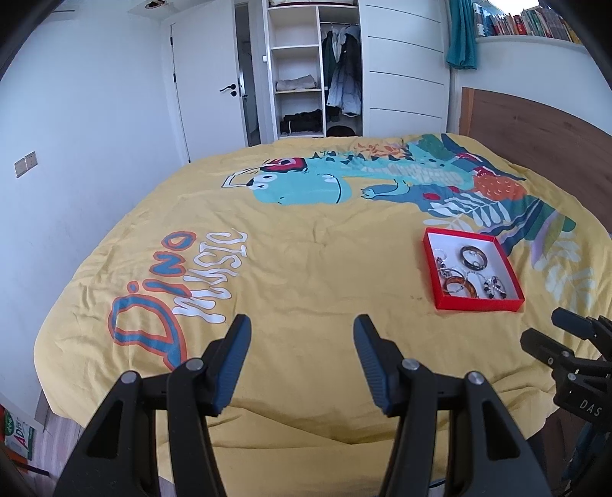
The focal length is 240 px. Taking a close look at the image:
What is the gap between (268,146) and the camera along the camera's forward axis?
121.8cm

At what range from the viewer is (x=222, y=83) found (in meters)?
1.505

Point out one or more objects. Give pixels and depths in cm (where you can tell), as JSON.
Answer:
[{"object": "open wardrobe", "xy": [318, 68]}, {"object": "yellow bedspread", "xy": [306, 267], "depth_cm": 46.4}, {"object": "dark bangle", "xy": [473, 256]}, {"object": "amber bangle", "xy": [461, 286]}, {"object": "beaded bracelet", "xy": [496, 288]}, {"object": "white door", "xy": [206, 87], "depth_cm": 157.1}]

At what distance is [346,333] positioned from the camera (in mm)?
338

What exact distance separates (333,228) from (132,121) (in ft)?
6.611

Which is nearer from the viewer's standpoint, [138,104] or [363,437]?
[363,437]

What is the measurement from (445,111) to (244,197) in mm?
1791

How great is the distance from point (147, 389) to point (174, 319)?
341mm

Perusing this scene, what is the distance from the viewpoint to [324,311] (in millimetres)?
373

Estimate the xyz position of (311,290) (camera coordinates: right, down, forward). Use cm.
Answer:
(1.5, 5.8, 41.4)

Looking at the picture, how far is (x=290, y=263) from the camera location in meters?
0.477

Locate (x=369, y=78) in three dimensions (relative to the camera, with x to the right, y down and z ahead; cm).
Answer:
(47.4, -127.7, 126.4)

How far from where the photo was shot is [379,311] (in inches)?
14.43

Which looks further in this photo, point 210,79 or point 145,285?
point 210,79

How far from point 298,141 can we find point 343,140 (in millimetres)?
264

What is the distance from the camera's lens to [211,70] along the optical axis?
1450 millimetres

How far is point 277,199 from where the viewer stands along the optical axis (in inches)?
27.21

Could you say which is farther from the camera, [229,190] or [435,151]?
[435,151]
